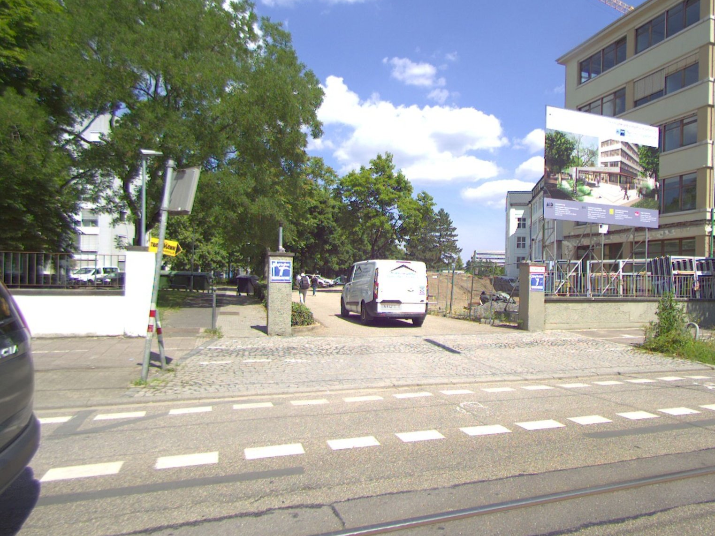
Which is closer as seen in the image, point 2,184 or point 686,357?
point 686,357

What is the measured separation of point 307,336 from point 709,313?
14759mm

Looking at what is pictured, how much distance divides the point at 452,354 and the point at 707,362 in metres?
5.34

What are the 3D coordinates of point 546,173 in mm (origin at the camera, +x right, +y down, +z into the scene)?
(6048, -2907, 14386)

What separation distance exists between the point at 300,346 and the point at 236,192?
29.1 ft

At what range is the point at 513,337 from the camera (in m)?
11.6

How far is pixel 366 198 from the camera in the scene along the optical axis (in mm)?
39929

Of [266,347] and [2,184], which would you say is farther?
[2,184]

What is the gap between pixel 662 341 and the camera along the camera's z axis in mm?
10471

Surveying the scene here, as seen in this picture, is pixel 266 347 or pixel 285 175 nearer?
pixel 266 347

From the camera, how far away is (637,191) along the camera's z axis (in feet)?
51.0

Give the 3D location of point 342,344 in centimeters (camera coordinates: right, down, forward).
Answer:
(-30, 158, 996)

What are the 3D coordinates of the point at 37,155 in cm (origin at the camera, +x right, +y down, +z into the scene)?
(-998, -337, 1535)

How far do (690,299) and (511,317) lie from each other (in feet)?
21.1

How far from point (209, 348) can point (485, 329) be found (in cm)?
755

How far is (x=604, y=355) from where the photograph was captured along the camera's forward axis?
944 centimetres

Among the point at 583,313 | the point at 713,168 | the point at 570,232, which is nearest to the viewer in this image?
the point at 583,313

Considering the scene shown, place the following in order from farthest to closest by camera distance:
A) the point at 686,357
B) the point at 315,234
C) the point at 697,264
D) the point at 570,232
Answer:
the point at 315,234 > the point at 570,232 > the point at 697,264 > the point at 686,357

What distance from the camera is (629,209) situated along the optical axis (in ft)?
50.6

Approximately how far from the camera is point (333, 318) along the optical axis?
14.8 metres

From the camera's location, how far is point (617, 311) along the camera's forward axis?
1455 cm

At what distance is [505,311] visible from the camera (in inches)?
635

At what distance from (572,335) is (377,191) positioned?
94.2ft
